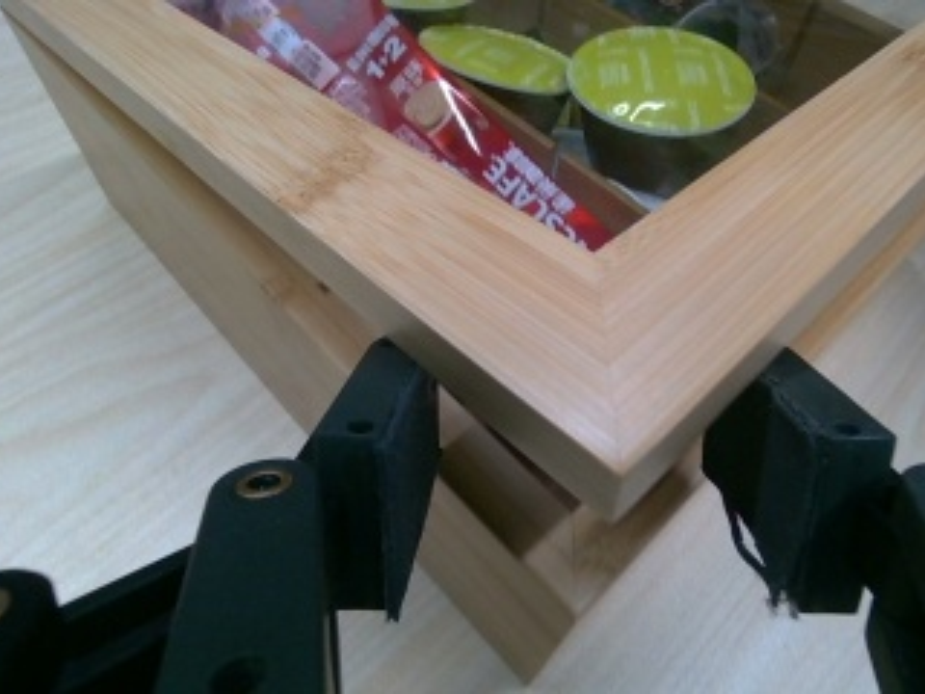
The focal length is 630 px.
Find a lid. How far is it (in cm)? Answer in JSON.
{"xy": [660, 79], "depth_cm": 17.5}
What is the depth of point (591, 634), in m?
0.165
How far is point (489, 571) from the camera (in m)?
0.105
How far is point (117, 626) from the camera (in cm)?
6.1
